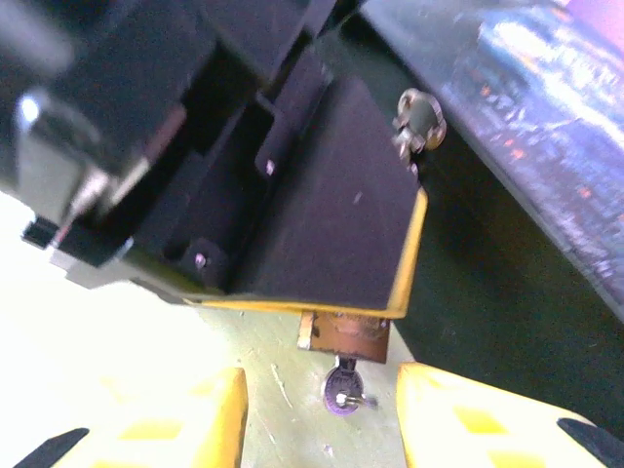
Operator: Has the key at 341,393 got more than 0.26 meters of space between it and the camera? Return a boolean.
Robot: False
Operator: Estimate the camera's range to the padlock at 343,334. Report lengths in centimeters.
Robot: 10.9 centimeters
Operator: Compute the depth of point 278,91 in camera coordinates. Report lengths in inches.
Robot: 3.1 inches
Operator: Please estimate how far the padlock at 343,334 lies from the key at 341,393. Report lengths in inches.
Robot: 0.8 inches
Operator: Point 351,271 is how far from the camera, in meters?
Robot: 0.080 meters
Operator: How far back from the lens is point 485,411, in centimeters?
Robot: 7.1 centimeters
